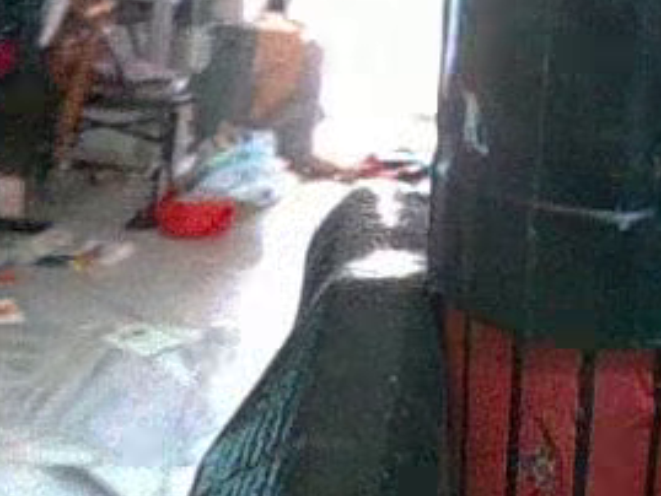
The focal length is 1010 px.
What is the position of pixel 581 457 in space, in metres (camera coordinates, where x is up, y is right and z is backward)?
(-0.015, 0.018, -0.069)

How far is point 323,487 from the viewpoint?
0.060 meters

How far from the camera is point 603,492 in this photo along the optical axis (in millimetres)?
70

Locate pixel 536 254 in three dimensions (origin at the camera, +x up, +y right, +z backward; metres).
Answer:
(0.000, 0.014, -0.066)

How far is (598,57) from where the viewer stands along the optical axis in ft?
0.199

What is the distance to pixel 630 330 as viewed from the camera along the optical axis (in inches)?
2.55

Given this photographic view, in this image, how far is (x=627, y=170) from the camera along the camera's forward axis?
6.2cm

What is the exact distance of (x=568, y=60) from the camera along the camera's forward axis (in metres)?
0.061

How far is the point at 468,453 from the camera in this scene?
0.073 m

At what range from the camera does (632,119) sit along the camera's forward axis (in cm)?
6.1

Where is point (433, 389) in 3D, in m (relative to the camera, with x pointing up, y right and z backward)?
(-0.009, 0.007, -0.067)

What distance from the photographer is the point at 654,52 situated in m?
0.060
